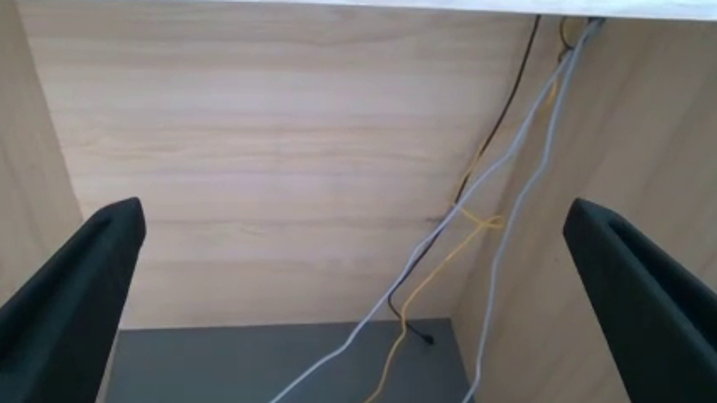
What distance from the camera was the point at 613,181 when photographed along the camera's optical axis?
2.333 feet

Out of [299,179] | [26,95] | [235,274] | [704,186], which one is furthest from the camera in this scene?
[235,274]

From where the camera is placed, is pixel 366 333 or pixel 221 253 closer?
pixel 221 253

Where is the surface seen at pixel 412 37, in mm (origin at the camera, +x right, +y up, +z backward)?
(69, 212, -755)

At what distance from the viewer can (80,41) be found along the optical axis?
682mm

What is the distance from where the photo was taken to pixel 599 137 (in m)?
0.736

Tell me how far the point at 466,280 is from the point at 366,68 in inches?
20.77

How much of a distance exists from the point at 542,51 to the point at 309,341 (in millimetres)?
691

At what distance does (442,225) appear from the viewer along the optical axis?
3.250 feet

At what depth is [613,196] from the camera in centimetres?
71.4

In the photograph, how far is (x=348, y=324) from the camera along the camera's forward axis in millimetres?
1164

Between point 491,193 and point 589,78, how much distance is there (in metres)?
0.266

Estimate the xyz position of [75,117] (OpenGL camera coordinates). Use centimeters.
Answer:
(-39.5, 11.6, -75.1)

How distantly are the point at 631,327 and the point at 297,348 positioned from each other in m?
1.054

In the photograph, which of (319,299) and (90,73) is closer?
(90,73)

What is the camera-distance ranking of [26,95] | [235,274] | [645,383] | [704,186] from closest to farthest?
1. [645,383]
2. [704,186]
3. [26,95]
4. [235,274]

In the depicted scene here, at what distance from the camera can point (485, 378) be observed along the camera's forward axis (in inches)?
41.18

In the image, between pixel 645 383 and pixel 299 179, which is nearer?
pixel 645 383

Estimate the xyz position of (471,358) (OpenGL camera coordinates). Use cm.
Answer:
(22.1, -31.6, -109.9)

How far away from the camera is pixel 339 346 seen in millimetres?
1121

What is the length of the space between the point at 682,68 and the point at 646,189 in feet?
0.438

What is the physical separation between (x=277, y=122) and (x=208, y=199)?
18.6 centimetres

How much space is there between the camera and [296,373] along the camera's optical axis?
3.515 ft
